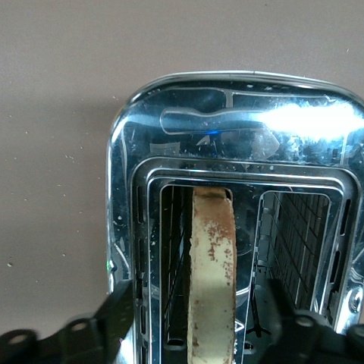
How far is it from the fingertips to the toast at (212, 265) in mm? Roughly is fine.
approximately 48 mm
